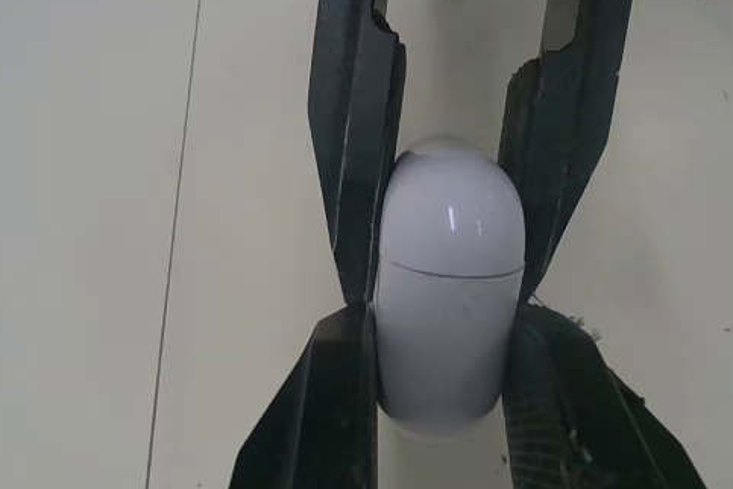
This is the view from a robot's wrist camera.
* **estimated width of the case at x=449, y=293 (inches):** 0.8
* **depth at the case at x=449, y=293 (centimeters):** 7.9
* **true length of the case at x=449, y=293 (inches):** 1.6
